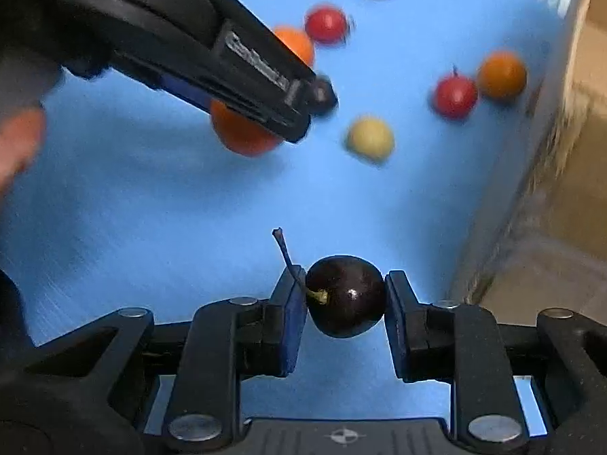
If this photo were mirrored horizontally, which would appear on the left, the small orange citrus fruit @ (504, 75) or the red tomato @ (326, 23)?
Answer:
the small orange citrus fruit
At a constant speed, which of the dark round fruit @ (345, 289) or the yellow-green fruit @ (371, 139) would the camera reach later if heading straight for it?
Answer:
the yellow-green fruit
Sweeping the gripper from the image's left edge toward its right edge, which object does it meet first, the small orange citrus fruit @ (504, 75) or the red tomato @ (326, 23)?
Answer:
the red tomato
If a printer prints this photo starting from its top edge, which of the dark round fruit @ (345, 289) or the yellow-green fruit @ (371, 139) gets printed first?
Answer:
the yellow-green fruit
